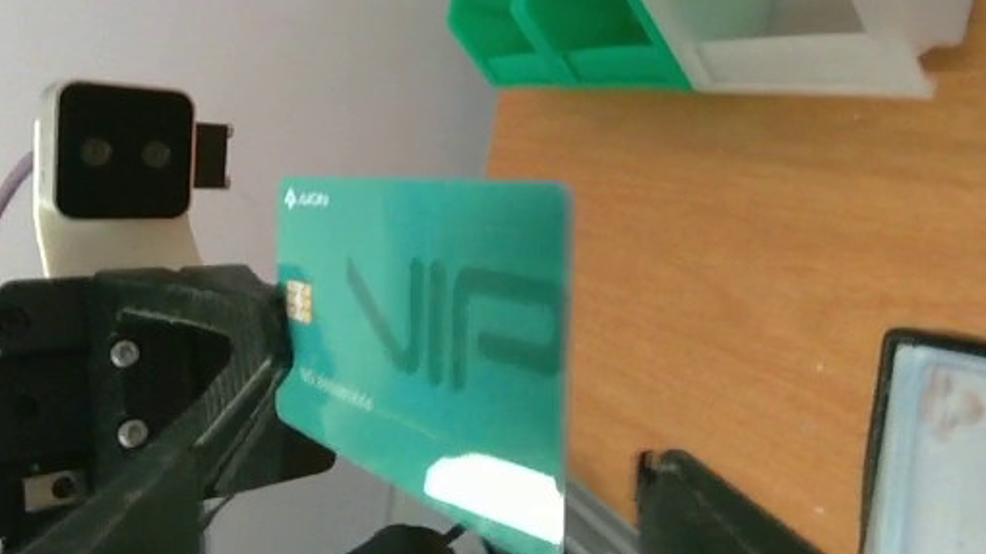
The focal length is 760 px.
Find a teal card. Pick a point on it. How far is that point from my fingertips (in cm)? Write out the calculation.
Where the fingertips would meet: pixel (419, 491), depth ≈ 9.5 cm
Teal card: pixel (427, 285), depth ≈ 12.5 cm
Forward = object depth − fingertip depth = 12.5 − 9.5 = 3.0 cm
Right of the fingertips ≈ 0.1 cm
Down from the fingertips ≈ -2.3 cm
Distance = √(forward² + right² + down²) = √(3.0² + 0.1² + (-2.3)²) = 3.8 cm
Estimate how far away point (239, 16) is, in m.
0.653
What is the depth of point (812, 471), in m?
0.331
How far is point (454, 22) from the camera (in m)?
0.573
